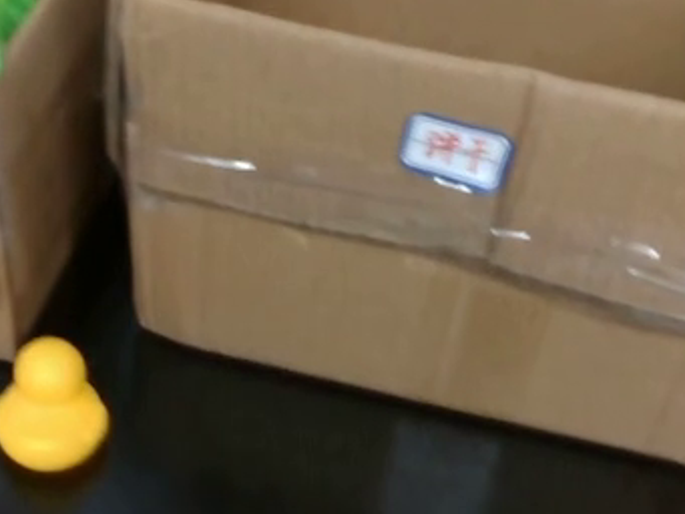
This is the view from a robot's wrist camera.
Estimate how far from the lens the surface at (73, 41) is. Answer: Approximately 52.4 centimetres.
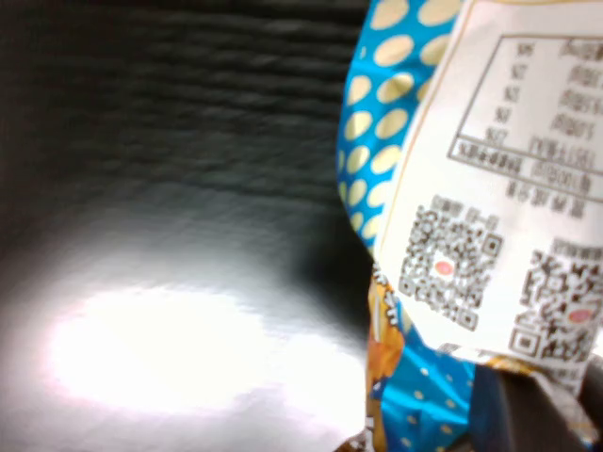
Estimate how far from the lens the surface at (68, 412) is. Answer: Approximately 23.0 centimetres.
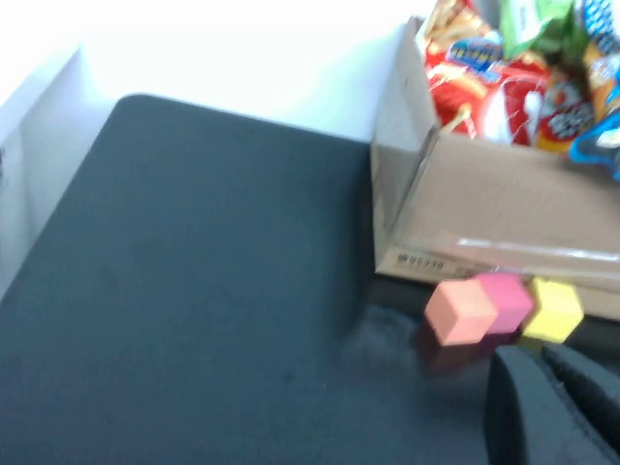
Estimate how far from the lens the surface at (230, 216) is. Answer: Approximately 50.6 centimetres.
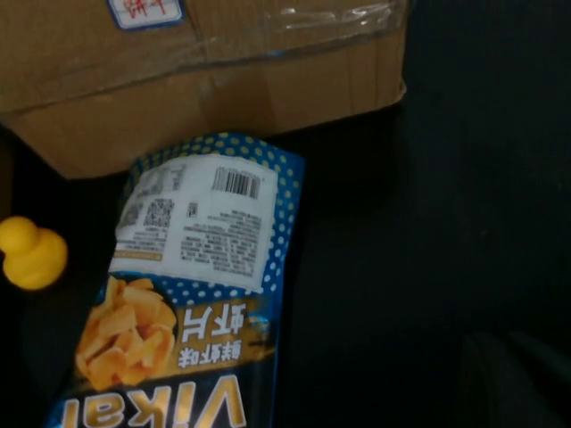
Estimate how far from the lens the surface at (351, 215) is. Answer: Approximately 39.7 centimetres.
